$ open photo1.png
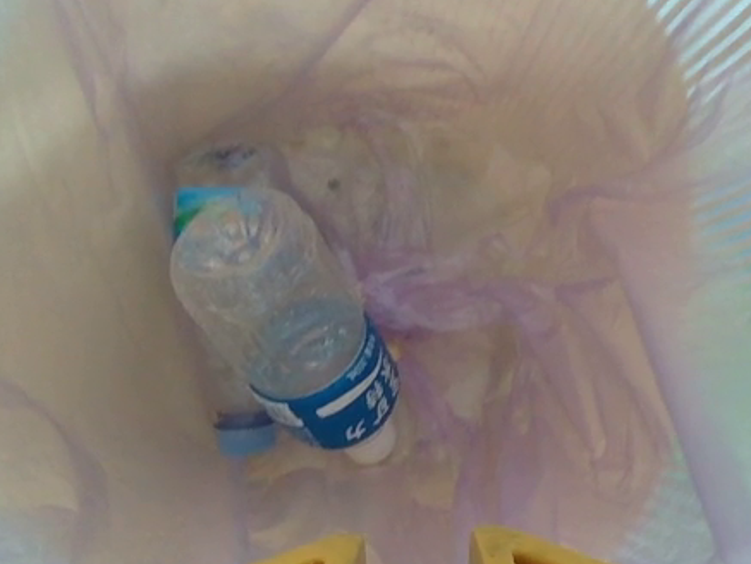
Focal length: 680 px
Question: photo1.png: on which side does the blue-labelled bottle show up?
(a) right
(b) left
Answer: b

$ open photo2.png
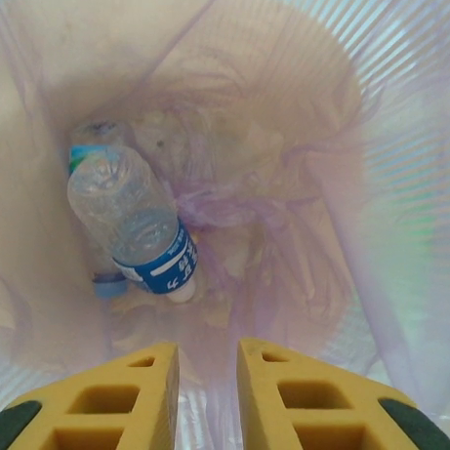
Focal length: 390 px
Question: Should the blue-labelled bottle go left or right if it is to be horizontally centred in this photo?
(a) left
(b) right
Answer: b

